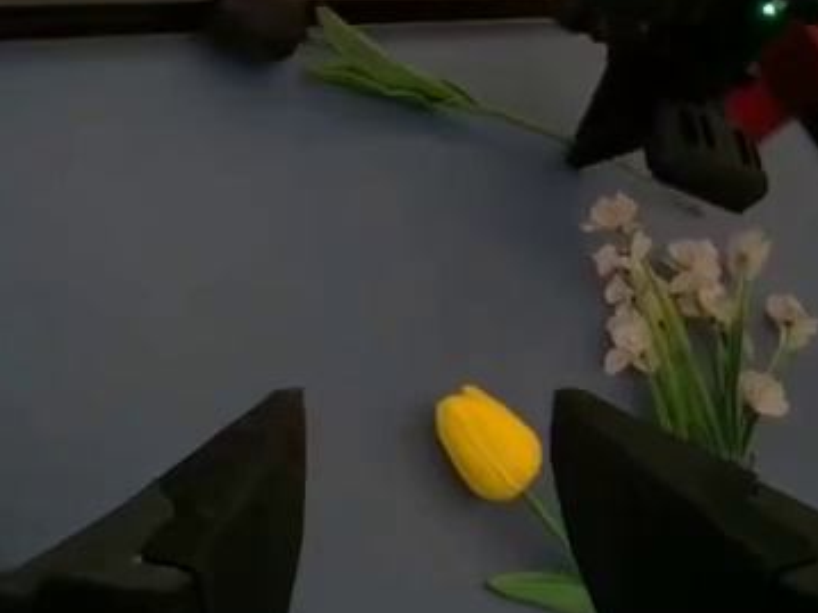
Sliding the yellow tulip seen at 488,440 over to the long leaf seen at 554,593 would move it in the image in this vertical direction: down.
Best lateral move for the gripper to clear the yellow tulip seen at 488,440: left.
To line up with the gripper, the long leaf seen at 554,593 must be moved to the left in this image.
